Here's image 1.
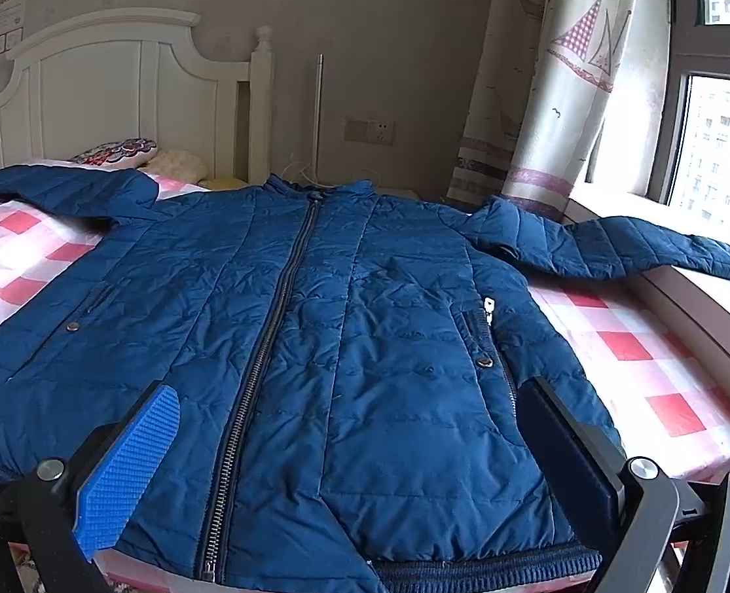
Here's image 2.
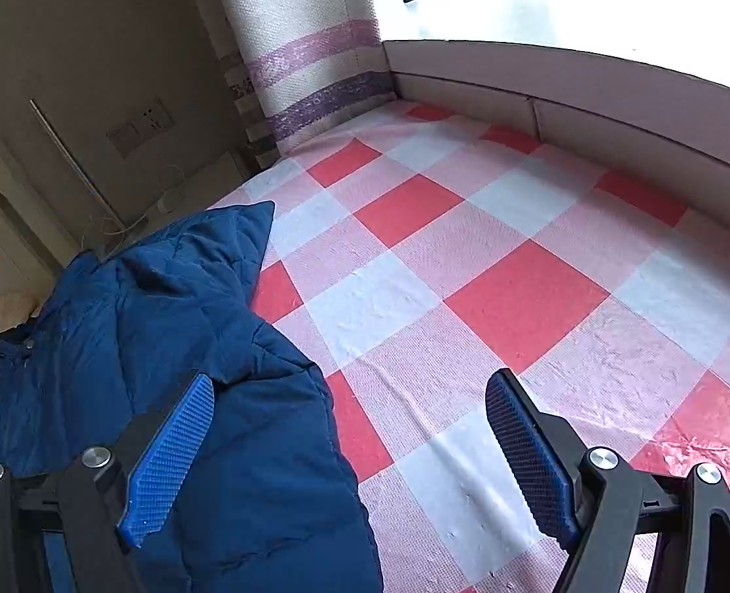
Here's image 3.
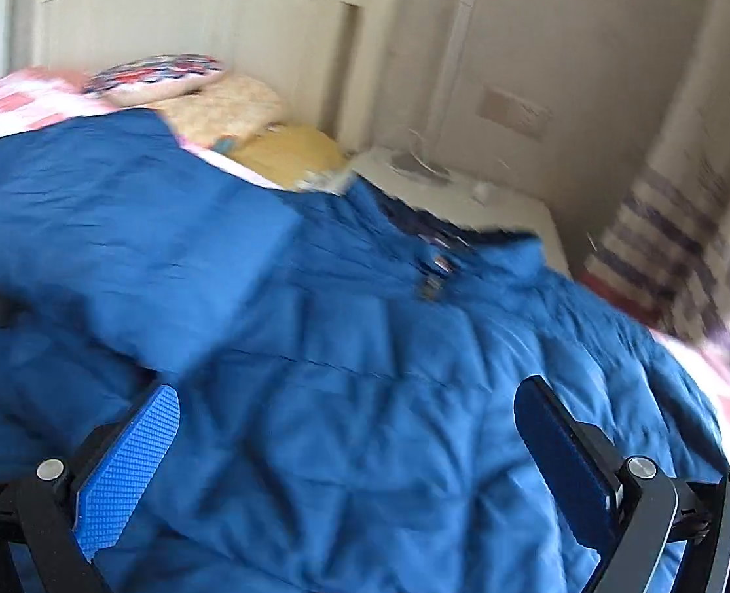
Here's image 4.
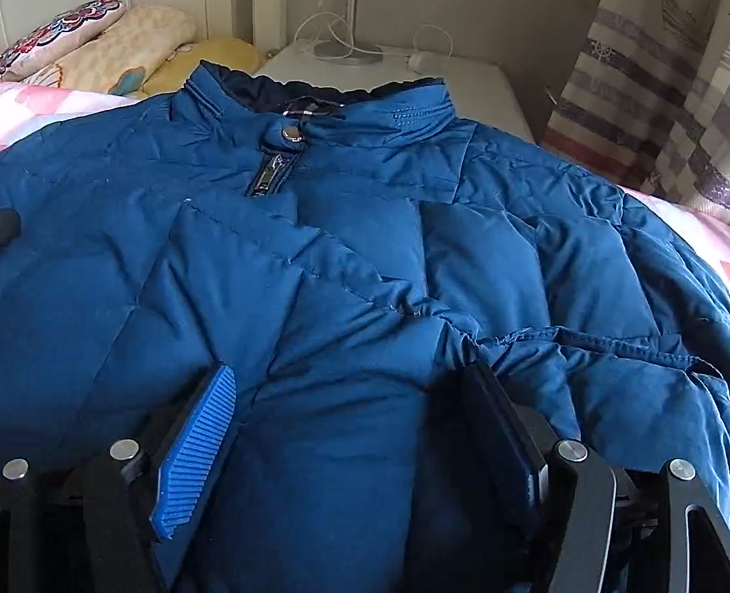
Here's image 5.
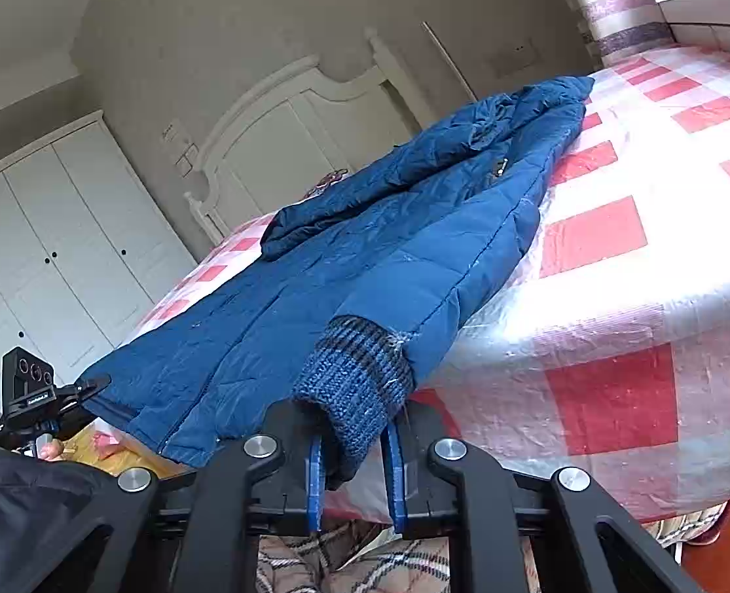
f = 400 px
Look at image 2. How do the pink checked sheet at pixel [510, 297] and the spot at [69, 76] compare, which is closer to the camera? The pink checked sheet at pixel [510, 297] sits closer.
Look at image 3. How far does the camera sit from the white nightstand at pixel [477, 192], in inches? I'd say 33.9 inches.
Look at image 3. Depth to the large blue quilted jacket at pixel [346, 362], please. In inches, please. It's about 7.8 inches away.
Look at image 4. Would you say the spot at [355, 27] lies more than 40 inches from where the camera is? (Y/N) N
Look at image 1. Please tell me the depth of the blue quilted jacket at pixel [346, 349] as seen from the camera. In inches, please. Roughly 12.6 inches.
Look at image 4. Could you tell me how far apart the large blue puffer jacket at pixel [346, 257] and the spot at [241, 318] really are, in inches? It comes to 1.6 inches.
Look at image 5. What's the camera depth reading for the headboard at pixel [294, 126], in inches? It's about 63.9 inches away.
